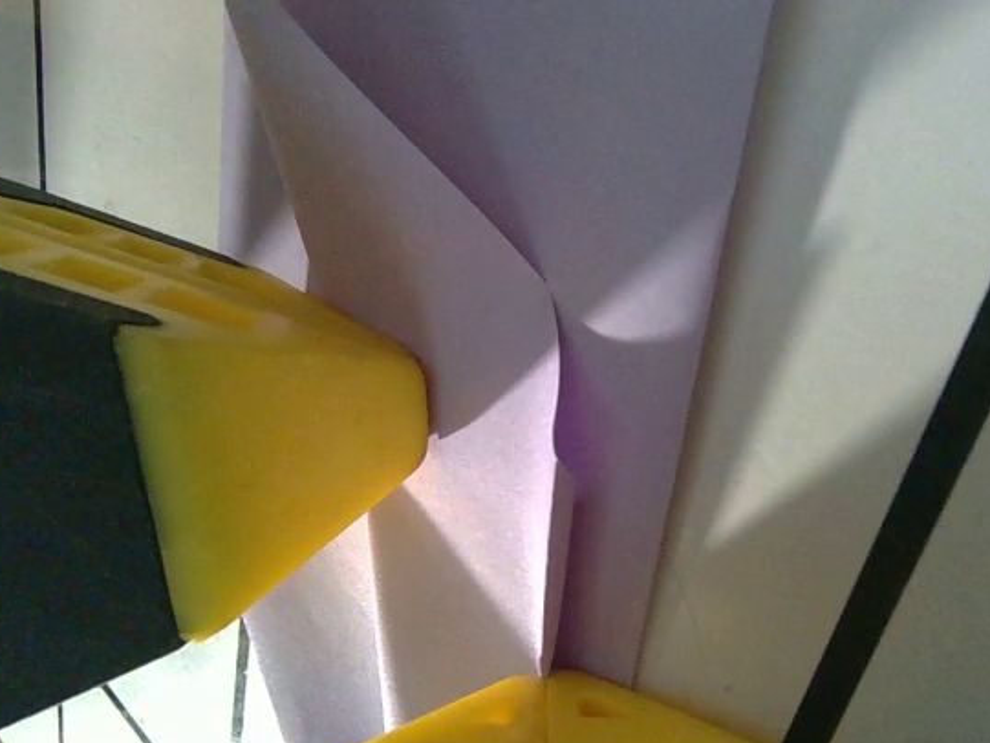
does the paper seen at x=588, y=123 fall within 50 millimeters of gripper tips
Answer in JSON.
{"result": false}

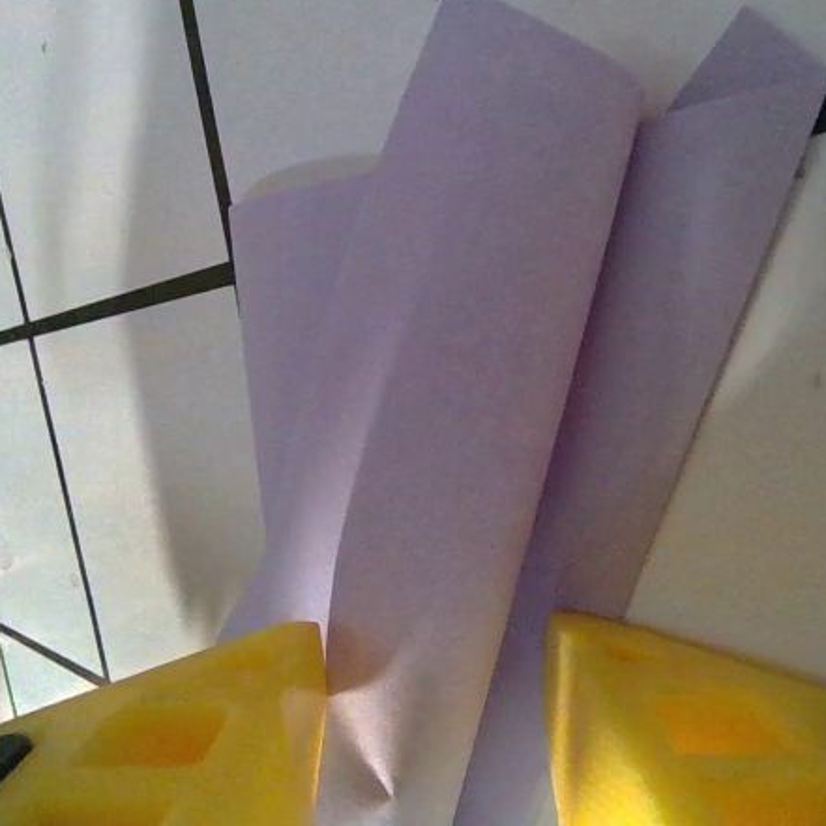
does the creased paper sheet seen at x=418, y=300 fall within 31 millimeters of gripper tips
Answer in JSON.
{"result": false}

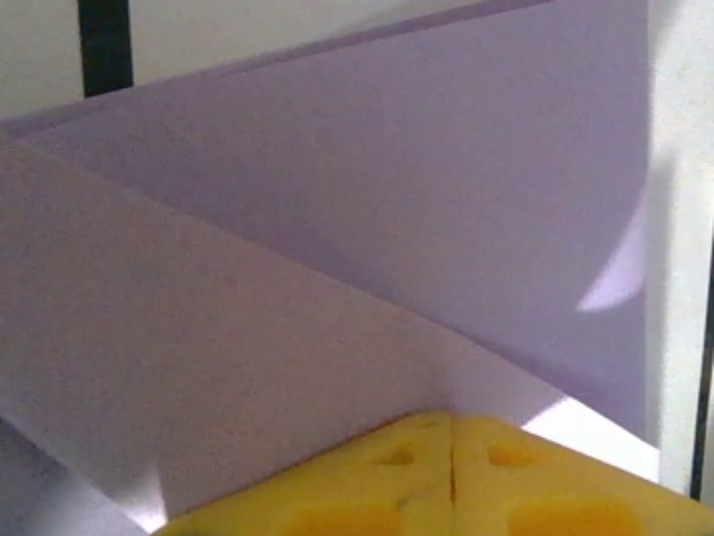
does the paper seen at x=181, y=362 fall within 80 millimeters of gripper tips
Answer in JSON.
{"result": true}

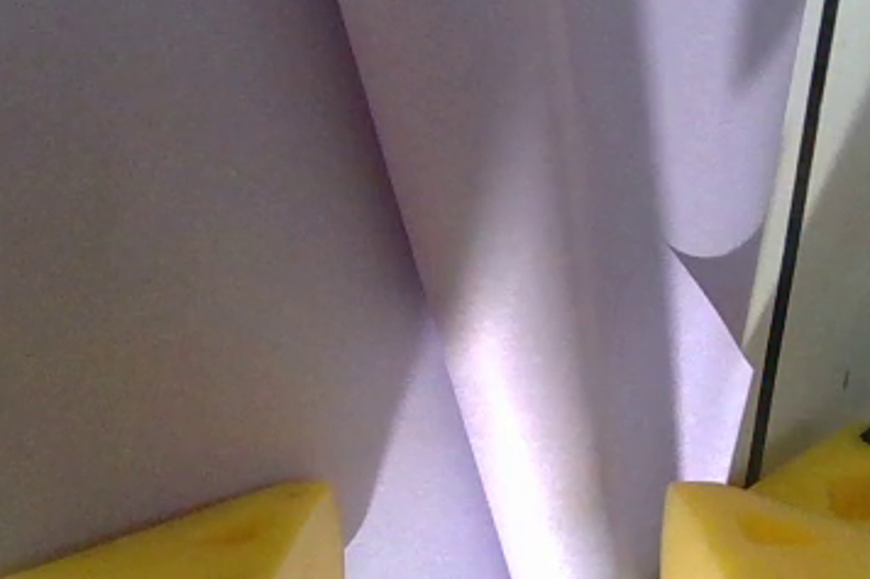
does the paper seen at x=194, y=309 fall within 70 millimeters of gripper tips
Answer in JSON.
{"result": true}

